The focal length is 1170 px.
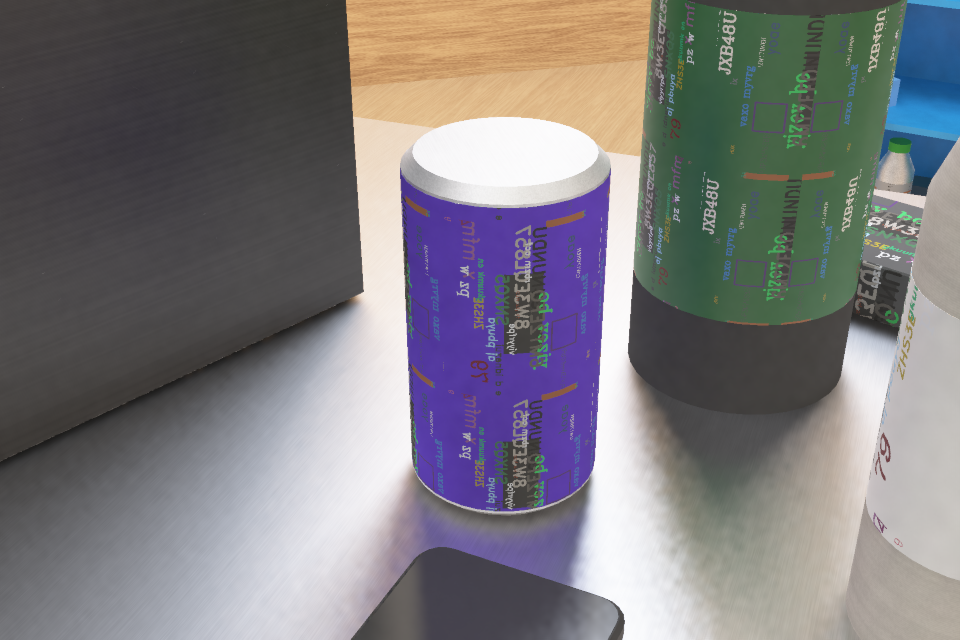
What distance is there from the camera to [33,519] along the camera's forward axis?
0.40m

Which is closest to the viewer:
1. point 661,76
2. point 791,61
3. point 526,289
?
point 526,289

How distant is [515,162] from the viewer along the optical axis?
356mm

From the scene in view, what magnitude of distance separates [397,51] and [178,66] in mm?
2496

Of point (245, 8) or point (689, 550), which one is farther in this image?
point (245, 8)

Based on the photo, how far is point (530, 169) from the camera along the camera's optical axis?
35.1 cm

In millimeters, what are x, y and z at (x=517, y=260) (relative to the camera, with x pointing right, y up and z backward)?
(11, 18, -348)

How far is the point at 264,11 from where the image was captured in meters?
0.44

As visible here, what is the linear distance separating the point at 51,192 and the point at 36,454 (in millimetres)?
100

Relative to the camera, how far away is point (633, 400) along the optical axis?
1.516 feet

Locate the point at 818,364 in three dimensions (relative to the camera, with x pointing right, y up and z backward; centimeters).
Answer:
(13.0, -1.7, -45.0)

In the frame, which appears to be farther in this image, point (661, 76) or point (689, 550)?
point (661, 76)

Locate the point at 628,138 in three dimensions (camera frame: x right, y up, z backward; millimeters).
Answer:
(324, 396, -2558)

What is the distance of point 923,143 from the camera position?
5.990 ft

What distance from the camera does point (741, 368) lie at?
0.44 meters

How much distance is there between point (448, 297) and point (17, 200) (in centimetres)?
15.4

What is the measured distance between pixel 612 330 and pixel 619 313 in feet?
0.05

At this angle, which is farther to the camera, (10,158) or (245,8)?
(245,8)

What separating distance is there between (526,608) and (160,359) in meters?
0.19

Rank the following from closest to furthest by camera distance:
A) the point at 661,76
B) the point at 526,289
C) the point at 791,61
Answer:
the point at 526,289
the point at 791,61
the point at 661,76

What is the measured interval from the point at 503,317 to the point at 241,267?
15.9 centimetres

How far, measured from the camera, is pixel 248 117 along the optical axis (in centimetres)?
45.3

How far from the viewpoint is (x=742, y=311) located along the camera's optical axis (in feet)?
1.42
